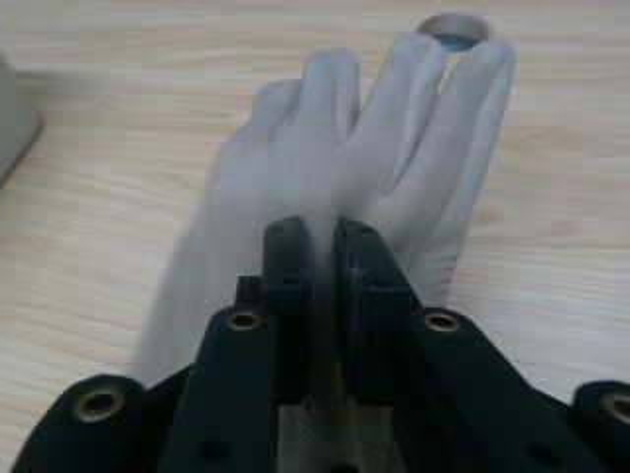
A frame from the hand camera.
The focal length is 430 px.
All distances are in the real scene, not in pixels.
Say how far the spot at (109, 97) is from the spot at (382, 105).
248 millimeters
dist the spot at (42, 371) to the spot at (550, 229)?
259 millimeters
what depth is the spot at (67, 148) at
278 millimeters
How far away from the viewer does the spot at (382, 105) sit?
142 millimeters
